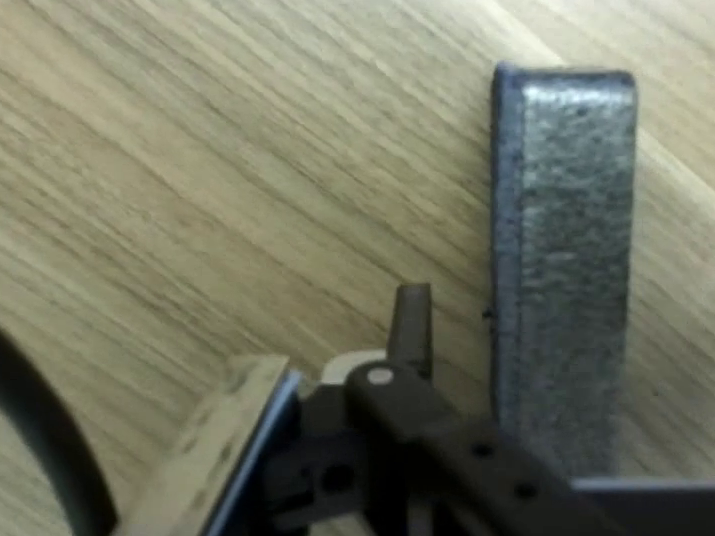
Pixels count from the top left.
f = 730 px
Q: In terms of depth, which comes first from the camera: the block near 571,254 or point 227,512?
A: Point 227,512, I think.
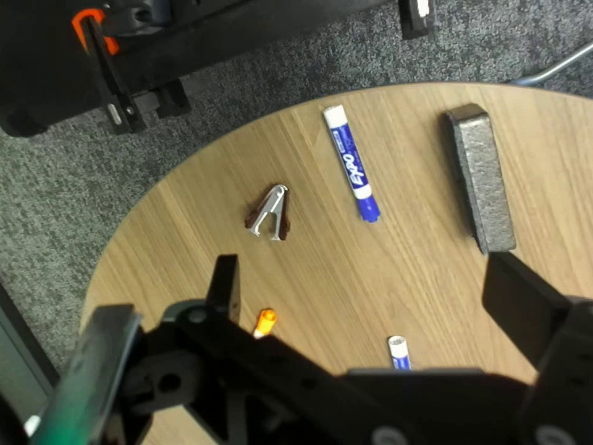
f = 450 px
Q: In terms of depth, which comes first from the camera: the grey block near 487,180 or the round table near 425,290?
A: The grey block, I think.
